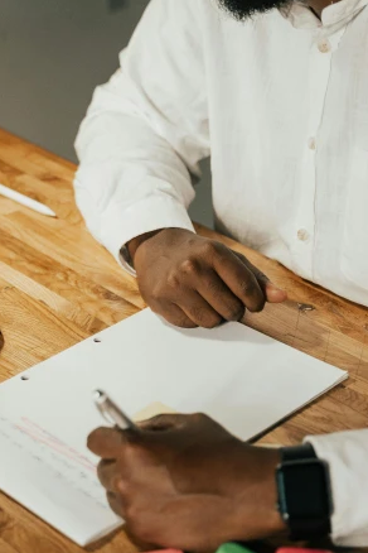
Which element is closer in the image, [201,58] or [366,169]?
[366,169]

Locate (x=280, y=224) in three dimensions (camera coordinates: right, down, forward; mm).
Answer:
(138, -75, 1436)

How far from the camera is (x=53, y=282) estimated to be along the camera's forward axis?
4.23 feet

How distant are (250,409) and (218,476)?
175 millimetres

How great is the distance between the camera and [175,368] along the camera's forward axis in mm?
1084

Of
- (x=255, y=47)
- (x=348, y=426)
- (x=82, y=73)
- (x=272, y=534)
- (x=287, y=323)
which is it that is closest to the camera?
(x=272, y=534)

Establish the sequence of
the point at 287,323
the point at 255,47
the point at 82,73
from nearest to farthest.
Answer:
the point at 287,323 → the point at 255,47 → the point at 82,73

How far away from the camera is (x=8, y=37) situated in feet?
10.1

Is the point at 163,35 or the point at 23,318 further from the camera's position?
the point at 163,35

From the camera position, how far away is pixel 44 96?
320cm

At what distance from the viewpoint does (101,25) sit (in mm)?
3240

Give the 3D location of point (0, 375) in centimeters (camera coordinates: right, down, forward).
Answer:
(-20, 11, 110)

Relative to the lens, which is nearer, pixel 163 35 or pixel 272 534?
pixel 272 534

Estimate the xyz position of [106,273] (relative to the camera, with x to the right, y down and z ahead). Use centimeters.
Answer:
(-10, 0, 131)

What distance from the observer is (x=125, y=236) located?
1301 mm

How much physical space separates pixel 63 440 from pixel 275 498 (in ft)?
0.82

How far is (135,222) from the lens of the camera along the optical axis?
4.30 feet

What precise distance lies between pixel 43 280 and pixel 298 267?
0.34 meters

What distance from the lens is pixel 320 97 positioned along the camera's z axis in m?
1.30

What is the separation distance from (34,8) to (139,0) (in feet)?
1.30

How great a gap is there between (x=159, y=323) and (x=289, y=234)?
31 centimetres

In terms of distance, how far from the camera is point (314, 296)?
1229mm

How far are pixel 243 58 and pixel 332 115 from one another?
0.65 ft
